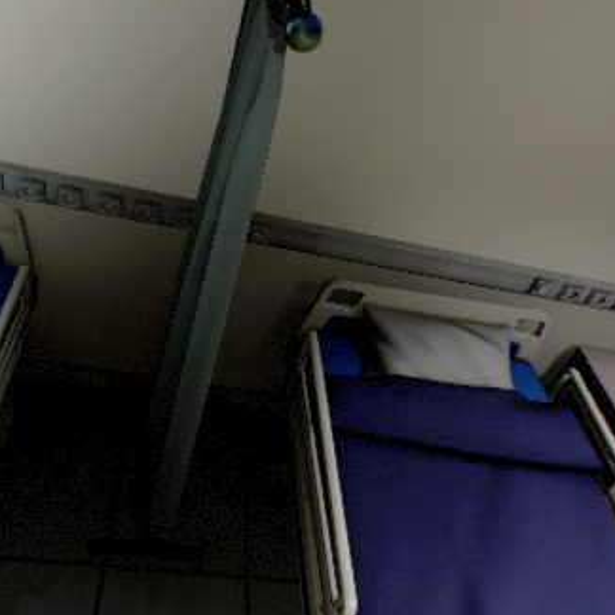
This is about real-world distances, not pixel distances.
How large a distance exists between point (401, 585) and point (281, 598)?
0.70m

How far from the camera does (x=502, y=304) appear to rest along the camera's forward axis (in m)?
2.40

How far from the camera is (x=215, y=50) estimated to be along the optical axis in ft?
5.75

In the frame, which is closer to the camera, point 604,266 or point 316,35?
point 316,35

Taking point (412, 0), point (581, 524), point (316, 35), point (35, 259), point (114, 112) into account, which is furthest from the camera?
point (35, 259)

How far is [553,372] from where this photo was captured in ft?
9.26

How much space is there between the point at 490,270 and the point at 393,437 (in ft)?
2.54

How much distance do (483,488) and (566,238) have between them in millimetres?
999

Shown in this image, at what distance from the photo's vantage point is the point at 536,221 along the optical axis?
2262 mm

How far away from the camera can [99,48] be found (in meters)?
1.72

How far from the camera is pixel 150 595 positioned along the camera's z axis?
2.04 meters

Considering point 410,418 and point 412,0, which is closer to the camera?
point 412,0

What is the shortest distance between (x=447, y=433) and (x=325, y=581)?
651mm

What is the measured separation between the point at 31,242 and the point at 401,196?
52.3 inches

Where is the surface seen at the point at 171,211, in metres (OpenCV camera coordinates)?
(-0.47, -0.33, 2.04)

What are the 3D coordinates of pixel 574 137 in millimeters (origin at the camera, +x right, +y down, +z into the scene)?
(874, -565, 2053)

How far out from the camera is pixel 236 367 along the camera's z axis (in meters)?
2.63

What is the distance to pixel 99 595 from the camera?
1986 millimetres

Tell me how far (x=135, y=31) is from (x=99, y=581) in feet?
5.75

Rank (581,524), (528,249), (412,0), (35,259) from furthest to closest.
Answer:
(528,249) > (35,259) > (581,524) > (412,0)

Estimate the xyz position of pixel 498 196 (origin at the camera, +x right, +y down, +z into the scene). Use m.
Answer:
(0.66, -0.39, 2.18)

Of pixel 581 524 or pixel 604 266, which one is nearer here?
pixel 581 524

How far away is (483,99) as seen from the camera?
6.35ft
